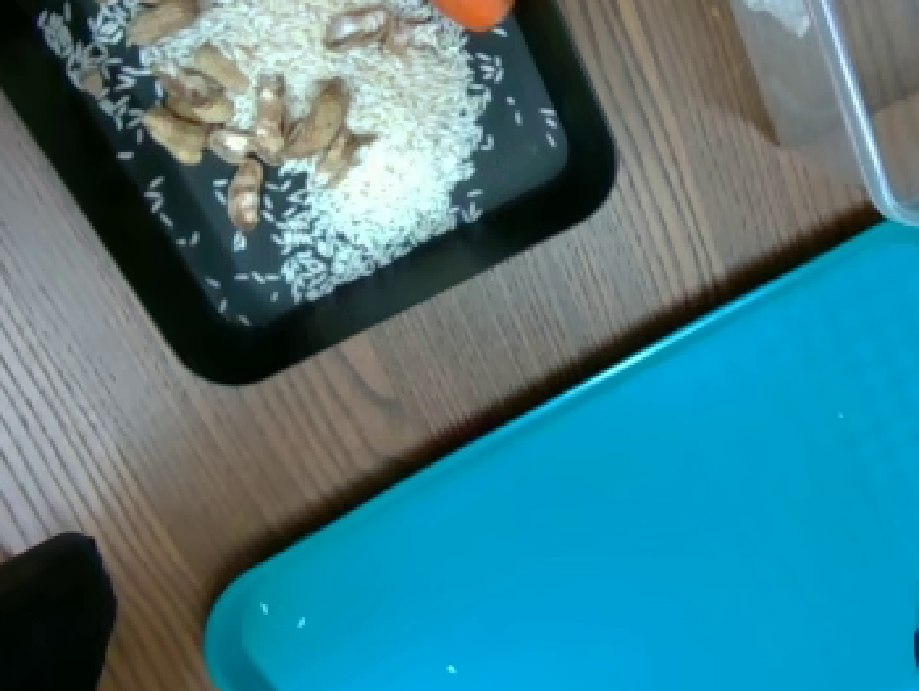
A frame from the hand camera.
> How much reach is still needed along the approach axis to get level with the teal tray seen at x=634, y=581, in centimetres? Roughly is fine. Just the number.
25
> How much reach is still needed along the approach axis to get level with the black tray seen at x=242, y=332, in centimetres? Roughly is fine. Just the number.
24
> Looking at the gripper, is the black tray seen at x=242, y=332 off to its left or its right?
left
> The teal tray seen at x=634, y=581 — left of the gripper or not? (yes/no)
No
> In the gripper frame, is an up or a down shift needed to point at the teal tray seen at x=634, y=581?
down
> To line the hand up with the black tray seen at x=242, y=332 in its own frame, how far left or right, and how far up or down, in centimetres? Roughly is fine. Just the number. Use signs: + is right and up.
[-12, -11]
